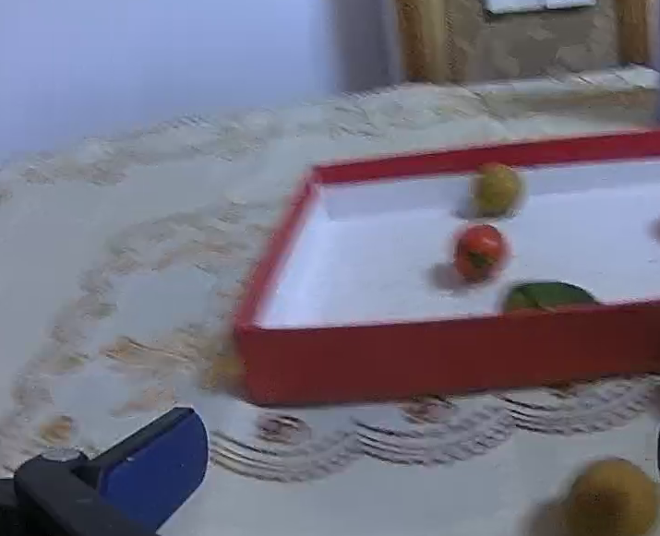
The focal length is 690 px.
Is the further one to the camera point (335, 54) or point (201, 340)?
point (335, 54)

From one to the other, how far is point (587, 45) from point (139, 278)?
0.841m

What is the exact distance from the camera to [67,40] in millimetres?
955

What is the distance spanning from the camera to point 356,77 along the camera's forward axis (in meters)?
1.035

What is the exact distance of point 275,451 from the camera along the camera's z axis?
0.758 ft

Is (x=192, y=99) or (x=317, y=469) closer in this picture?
(x=317, y=469)

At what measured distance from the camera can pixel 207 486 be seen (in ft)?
0.715

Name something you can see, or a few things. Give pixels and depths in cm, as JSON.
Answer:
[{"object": "red-walled white tray", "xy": [454, 351], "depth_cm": 23.1}, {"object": "brown fruit", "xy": [611, 506], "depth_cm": 15.7}, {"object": "olive fruit", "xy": [498, 190], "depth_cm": 36.0}, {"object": "red tomato", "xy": [480, 252], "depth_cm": 29.8}]

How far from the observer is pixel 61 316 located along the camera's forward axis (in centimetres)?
35.7

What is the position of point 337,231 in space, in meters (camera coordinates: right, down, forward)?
(0.004, -0.021, 0.393)

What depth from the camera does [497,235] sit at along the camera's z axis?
0.303 metres

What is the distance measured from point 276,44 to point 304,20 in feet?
0.181

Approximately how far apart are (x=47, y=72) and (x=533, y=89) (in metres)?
0.722

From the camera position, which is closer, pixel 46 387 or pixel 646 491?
pixel 646 491

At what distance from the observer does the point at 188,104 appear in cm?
101.8

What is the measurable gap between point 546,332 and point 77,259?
0.320m

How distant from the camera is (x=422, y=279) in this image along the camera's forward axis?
32.6 centimetres

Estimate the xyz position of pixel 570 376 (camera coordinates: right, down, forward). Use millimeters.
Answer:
(84, 39, 230)
